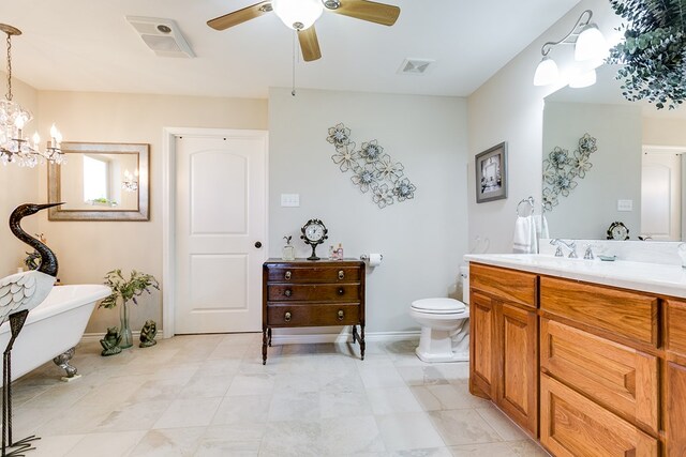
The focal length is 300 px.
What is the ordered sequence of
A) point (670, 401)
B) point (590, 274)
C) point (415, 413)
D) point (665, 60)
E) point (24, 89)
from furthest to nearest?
1. point (24, 89)
2. point (415, 413)
3. point (665, 60)
4. point (590, 274)
5. point (670, 401)

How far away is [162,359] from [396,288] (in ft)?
6.96

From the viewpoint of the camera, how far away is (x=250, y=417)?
1697 millimetres

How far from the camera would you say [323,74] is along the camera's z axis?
2.57m

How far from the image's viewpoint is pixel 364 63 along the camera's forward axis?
94.7 inches

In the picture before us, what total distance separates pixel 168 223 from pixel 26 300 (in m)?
1.58

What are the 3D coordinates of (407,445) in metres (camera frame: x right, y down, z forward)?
(0.32, 1.06, 1.47)

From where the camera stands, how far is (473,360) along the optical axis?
188 centimetres

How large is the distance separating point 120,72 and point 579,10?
3348 millimetres

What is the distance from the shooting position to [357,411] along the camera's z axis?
175 cm

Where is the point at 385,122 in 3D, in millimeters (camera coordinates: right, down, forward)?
(412, -1033, 2943)

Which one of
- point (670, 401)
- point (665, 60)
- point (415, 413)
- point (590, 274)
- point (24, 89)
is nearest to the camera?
point (670, 401)

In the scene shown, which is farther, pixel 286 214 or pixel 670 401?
pixel 286 214

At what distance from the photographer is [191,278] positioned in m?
3.08

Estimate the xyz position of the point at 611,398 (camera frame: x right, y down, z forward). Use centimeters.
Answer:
(90, 57, 101)

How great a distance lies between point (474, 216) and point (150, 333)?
127 inches

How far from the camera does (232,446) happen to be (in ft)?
4.82

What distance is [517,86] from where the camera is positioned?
2293 mm

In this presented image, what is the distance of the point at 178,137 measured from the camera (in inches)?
120

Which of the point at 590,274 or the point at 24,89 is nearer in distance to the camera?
the point at 590,274

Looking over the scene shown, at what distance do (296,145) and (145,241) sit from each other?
5.80 ft

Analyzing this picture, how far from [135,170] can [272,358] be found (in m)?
2.24

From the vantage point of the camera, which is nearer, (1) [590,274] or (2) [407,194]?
(1) [590,274]
